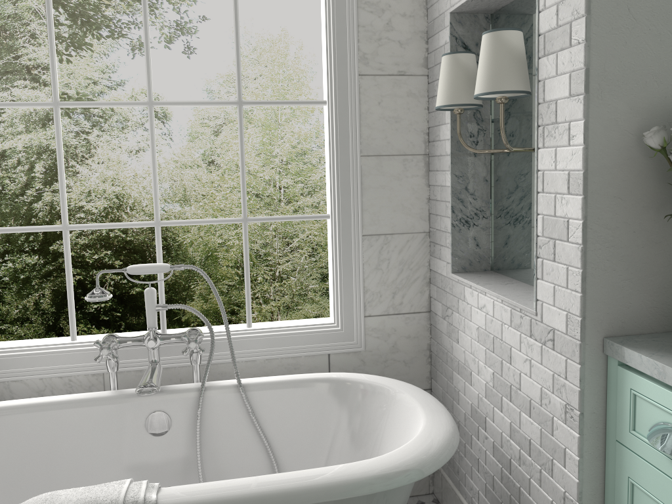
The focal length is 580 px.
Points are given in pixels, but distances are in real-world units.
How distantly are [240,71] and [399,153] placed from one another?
806 mm

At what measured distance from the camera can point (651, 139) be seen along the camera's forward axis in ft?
4.85

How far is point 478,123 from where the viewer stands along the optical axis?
8.07 ft

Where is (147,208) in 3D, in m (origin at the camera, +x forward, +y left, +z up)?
(7.42, 2.41, 0.24)

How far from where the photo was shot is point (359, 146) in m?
2.65

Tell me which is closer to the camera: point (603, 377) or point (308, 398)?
point (603, 377)

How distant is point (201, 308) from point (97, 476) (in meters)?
5.47

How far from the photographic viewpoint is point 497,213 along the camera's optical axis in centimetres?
246

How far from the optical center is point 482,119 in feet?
8.07

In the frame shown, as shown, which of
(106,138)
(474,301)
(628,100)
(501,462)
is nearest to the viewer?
(628,100)

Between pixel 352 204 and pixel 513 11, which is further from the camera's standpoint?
pixel 352 204

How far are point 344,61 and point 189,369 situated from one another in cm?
155

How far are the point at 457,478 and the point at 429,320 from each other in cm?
70

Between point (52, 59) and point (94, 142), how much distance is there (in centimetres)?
516

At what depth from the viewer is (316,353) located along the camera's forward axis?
8.89 feet

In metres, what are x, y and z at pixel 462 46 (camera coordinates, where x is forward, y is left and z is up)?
(2.42, -0.53, 0.75)

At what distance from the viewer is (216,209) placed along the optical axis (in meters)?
7.57

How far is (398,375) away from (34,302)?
19.9ft

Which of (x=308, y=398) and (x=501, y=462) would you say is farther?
(x=308, y=398)

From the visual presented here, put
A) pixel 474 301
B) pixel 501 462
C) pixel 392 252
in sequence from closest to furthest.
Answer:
pixel 501 462
pixel 474 301
pixel 392 252

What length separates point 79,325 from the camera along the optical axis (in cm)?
740

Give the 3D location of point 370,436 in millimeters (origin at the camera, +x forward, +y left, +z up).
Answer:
(2310, -137, -831)

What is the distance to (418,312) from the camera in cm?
279
